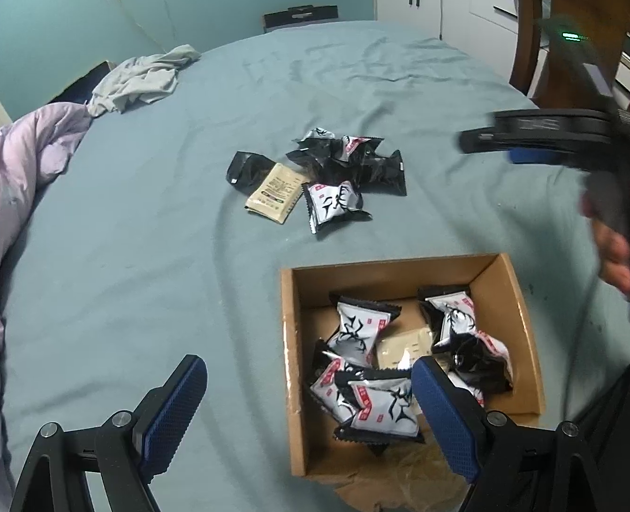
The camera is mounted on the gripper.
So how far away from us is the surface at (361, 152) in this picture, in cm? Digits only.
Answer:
31.8
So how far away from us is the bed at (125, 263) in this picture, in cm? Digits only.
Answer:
29.3
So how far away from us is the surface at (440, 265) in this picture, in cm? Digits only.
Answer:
20.5
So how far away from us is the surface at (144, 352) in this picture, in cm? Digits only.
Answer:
23.7
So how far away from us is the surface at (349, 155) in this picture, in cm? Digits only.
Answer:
31.7
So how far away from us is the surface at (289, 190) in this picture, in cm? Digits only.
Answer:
31.7
